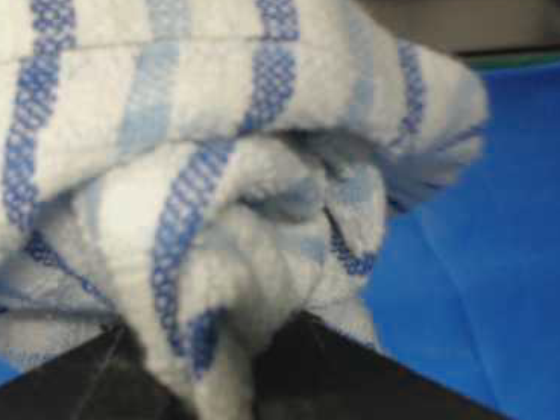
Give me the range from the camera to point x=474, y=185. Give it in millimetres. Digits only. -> 598
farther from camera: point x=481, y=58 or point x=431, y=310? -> point x=481, y=58
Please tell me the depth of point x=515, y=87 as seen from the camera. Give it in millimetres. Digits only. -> 680
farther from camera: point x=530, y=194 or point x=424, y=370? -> point x=530, y=194
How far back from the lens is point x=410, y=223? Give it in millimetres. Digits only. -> 568
